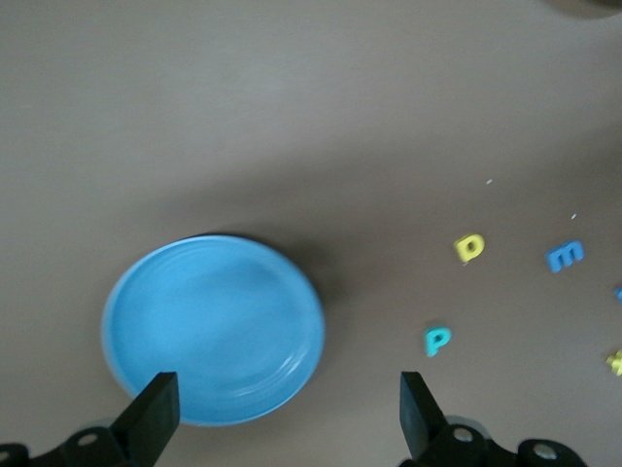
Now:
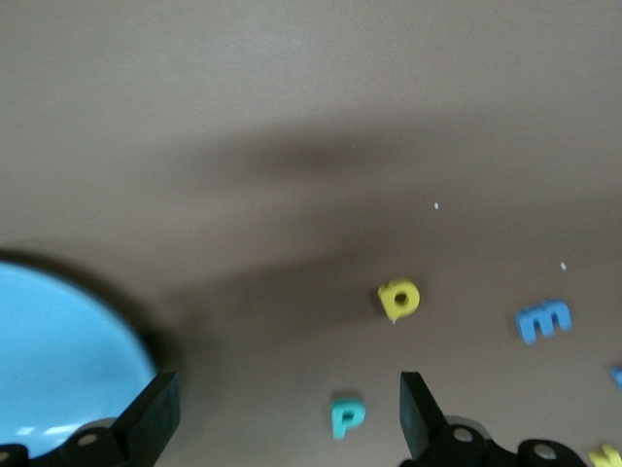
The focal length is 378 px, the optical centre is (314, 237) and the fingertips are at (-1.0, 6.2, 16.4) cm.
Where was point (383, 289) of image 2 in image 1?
[458, 242]
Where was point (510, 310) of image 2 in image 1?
[542, 250]
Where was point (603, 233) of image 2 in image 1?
[597, 191]
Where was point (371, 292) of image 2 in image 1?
[450, 244]
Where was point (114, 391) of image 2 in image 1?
[296, 327]
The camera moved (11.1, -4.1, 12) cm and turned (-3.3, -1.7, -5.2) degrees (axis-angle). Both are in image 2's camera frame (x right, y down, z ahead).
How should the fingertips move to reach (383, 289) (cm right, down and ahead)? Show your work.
Same point in image 1: (458, 242)
Lens distortion: small
Corrected for the turn = (458, 242) rotated by (3.3, 1.7, 5.2) degrees = (471, 234)
Parallax in x = 471 − 383 = 88 px
Pixels from centre = 471 − 314 = 157 px
Depth = (focal length × move right − pixels from centre × move ahead) / parallax = (378 × 11.1 − 157 × 12) / 88 = (4195.8 − 1884) / 88 = 2311.8 / 88 = 26.3 cm
Right of the camera = (x − centre x) × depth / focal length = (383 − 314) × 26.3 / 378 = 4.8 cm
Down from the camera = (y − centre y) × depth / focal length = (289 − 237) × 26.3 / 378 = 3.6 cm
Offset = (right, down, depth) − fingertips = (4.8, 3.6, 26.3) − (-1.0, 6.2, 16.4) = (5.8, -2.6, 9.9) cm
Between the fingers? no
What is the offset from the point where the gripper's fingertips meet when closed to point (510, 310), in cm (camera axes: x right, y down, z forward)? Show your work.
Same point in image 1: (542, 250)
Lens distortion: small
Corrected for the turn = (542, 250) rotated by (3.3, 1.7, 5.2) degrees = (556, 250)
Parallax in y = 250 − 310 = -60 px
Pixels from centre = 250 − 237 = 13 px
Depth = (focal length × move down − pixels from centre × move ahead) / parallax = (378 × (-4.1) − 13 × 12) / (-60) = (-1549.8 − 156) / (-60) = -1705.8 / (-60) = 28.4 cm
Right of the camera ≈ 14.9 cm
Down from the camera ≈ 5.6 cm
Offset = (right, down, depth) − fingertips = (14.9, 5.6, 28.4) − (-1.0, 6.2, 16.4) = (15.9, -0.6, 12.0) cm
Between the fingers? no
